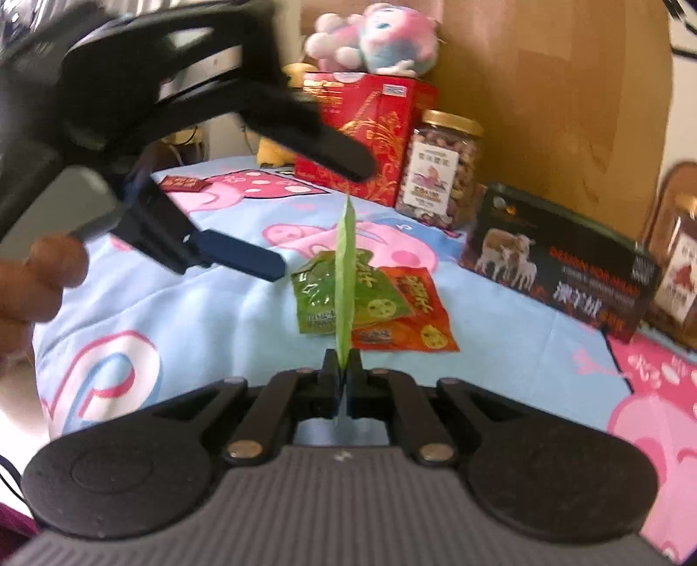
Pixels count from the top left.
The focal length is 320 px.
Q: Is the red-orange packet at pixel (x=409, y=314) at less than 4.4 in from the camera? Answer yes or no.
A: no
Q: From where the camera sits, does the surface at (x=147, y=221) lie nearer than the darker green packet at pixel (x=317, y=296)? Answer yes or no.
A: yes
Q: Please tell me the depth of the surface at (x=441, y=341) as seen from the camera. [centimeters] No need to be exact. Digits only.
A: 19
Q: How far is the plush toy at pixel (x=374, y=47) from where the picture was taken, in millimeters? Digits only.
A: 381
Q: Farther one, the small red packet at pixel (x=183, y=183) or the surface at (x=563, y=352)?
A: small red packet at pixel (x=183, y=183)
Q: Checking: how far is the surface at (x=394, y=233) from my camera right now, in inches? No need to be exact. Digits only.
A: 14
